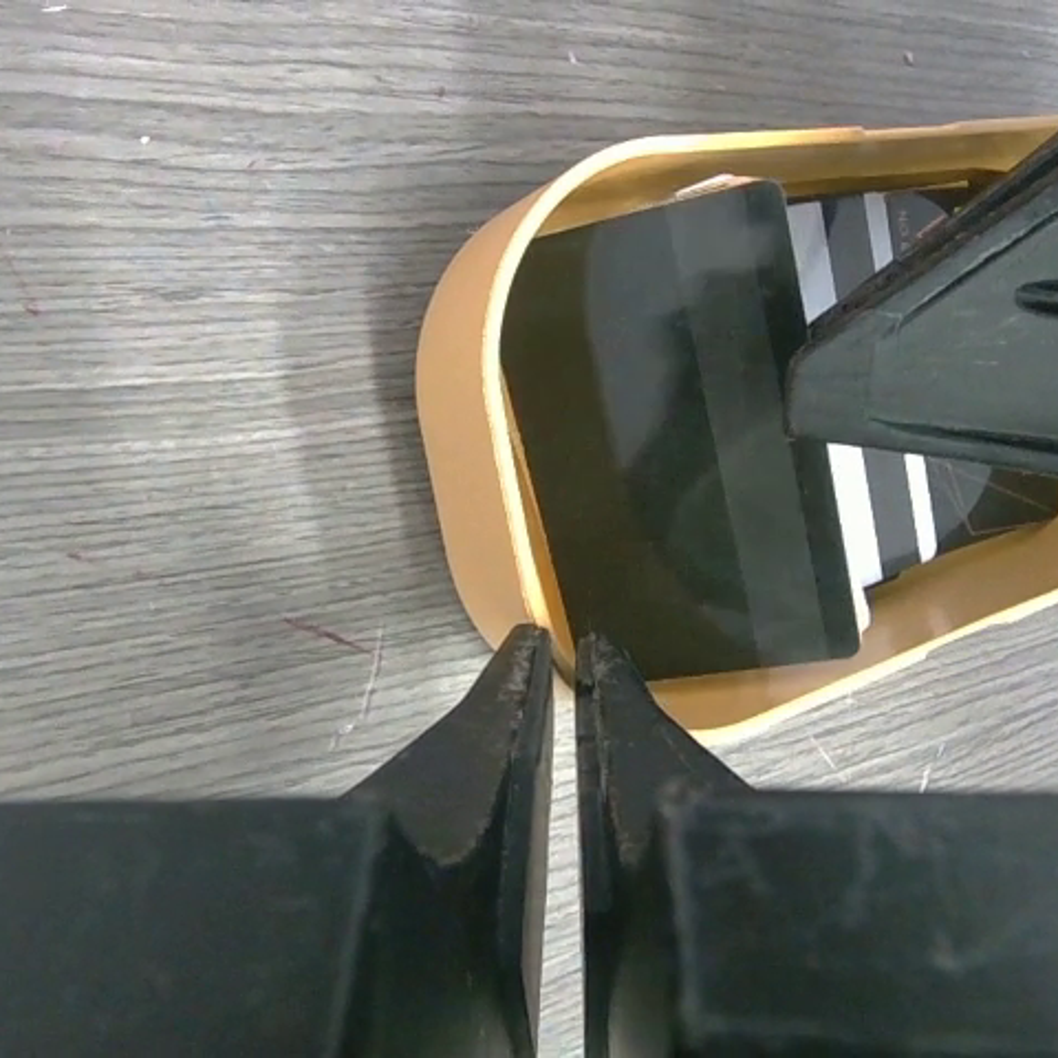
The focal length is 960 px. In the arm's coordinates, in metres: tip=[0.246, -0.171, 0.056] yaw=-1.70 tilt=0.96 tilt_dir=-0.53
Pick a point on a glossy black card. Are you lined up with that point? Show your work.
Glossy black card: pixel (655, 329)
Where the gripper would land, going straight down: (455, 623)
Offset right in the picture ≈ 0.015 m
Offset up in the picture ≈ 0.050 m
Picture right, in the arm's axes = (cos(yaw), sin(yaw)) = (cos(-1.70), sin(-1.70)) = (-0.129, -0.992)
Picture up, in the arm's axes = (-sin(yaw), cos(yaw)) = (0.992, -0.129)
Move = offset right · picture right + offset up · picture up = 0.015 · (-0.129, -0.992) + 0.050 · (0.992, -0.129) = (0.048, -0.021) m
Target = tip + move = (0.246, -0.171) + (0.048, -0.021) = (0.294, -0.192) m
Length of the move = √(0.048² + (-0.021)²) = 0.052 m
Lined up (within 0.02 m)? 0.052 ≥ 0.02, so no
